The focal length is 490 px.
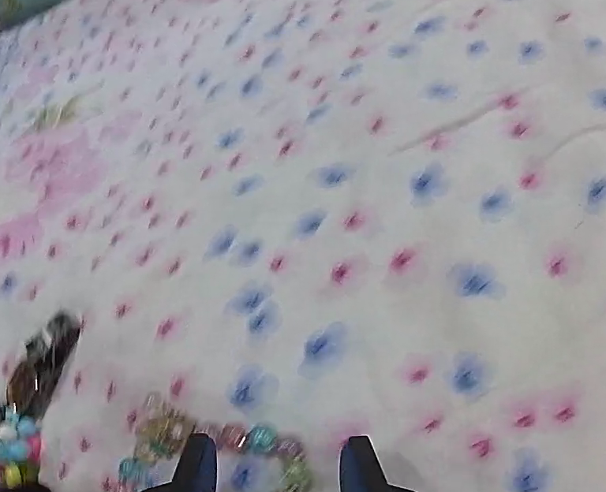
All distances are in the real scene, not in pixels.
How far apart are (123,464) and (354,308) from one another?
0.098 meters

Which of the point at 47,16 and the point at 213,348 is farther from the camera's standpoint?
the point at 47,16

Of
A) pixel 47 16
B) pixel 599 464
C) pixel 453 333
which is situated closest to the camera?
pixel 599 464

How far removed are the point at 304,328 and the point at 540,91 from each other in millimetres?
148

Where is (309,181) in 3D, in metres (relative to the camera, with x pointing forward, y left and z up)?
(0.205, -0.003, 0.027)

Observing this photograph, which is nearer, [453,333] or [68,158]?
[453,333]

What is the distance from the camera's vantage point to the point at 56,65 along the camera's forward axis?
1.300 feet

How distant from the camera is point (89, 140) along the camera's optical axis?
0.319 m

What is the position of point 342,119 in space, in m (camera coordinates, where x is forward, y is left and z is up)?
(0.223, -0.019, 0.060)

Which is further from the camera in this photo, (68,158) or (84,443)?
(68,158)

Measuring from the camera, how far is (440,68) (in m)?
0.223

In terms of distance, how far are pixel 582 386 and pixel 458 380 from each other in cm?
3.6

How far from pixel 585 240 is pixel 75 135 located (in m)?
0.331

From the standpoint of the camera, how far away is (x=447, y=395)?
0.415 ft

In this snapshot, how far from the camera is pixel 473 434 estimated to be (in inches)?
4.59

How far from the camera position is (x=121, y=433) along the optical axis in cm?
16.2

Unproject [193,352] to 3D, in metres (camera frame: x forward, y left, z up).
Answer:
(0.166, 0.039, -0.038)

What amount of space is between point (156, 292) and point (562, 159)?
0.172 meters

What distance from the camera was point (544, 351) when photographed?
124 mm

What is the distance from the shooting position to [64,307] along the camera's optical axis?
0.732ft

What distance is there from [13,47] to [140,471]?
0.465 meters

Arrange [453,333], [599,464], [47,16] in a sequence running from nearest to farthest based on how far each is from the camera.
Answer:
[599,464], [453,333], [47,16]

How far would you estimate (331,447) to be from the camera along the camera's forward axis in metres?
0.128
